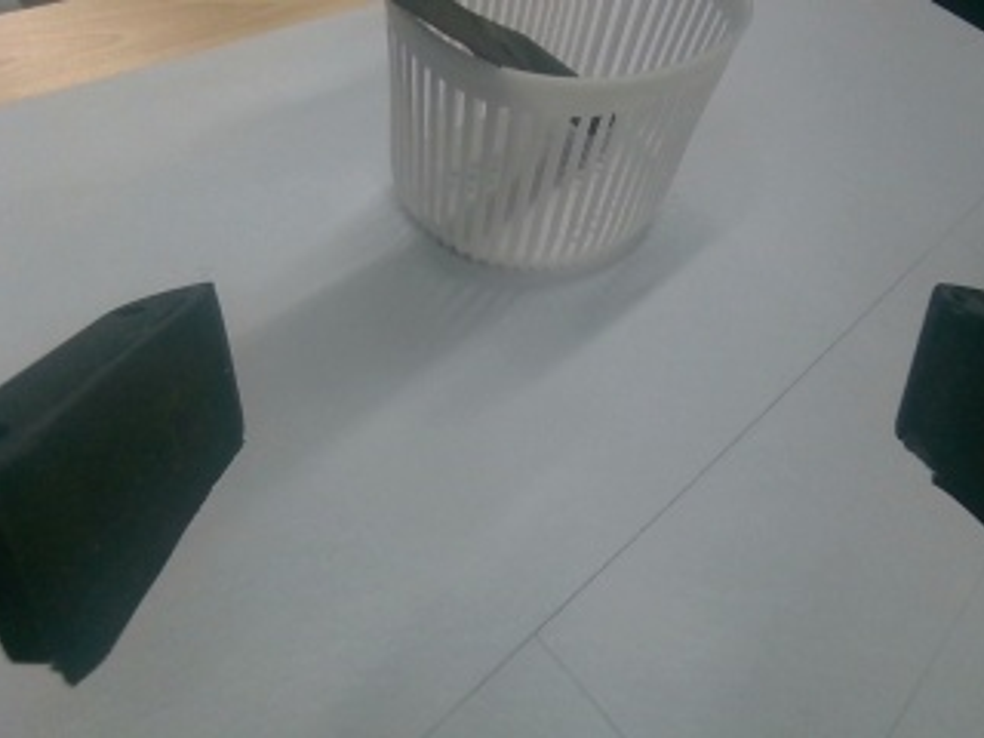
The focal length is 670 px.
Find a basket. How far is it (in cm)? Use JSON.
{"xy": [536, 158], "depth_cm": 21.8}
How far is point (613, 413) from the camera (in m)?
0.246
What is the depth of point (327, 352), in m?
0.239
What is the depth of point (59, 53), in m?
0.331
